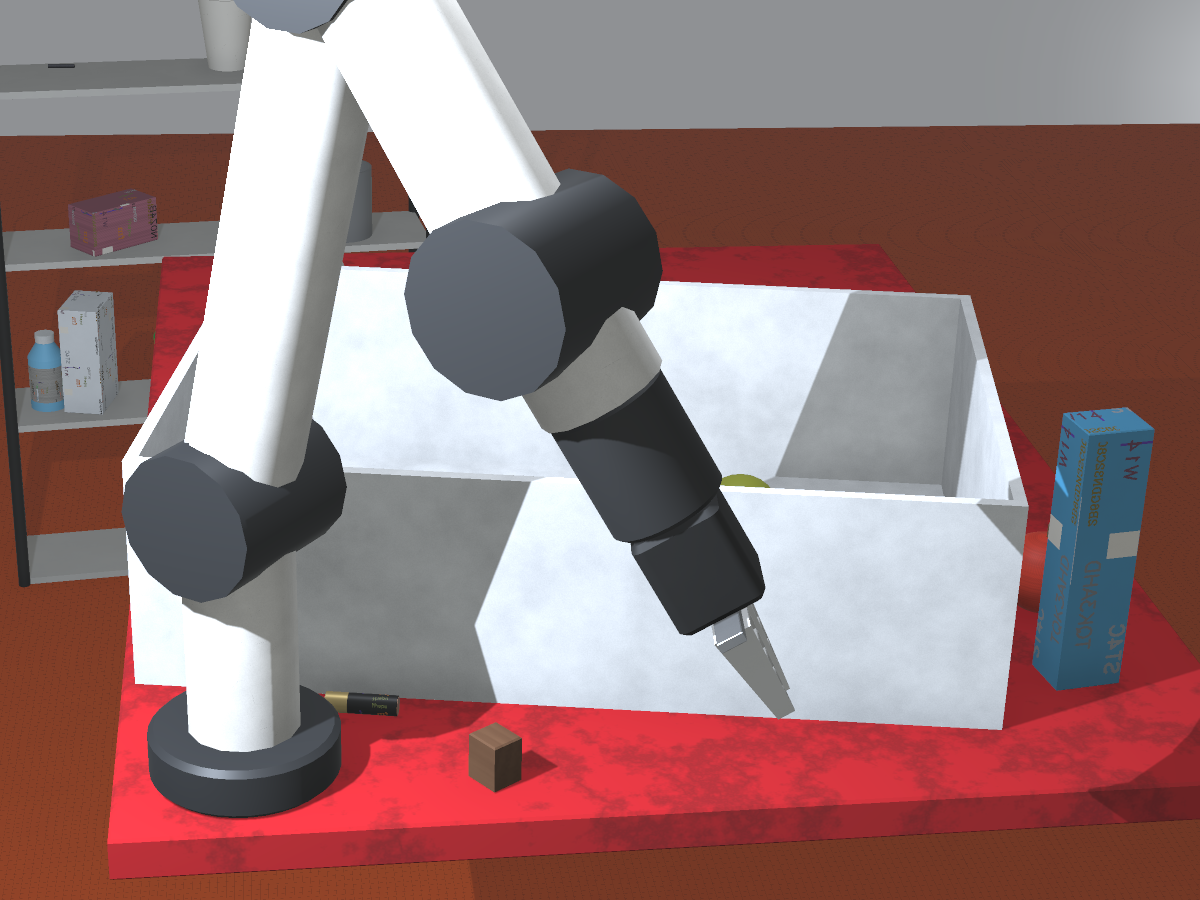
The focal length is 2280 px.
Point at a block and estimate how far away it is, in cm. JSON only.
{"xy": [495, 757], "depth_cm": 146.4}
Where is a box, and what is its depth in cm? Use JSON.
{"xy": [1092, 547], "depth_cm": 157.5}
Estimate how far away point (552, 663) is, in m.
1.56
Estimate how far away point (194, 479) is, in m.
1.35
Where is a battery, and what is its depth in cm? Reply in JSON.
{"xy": [364, 703], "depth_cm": 155.2}
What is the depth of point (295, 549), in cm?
142.1
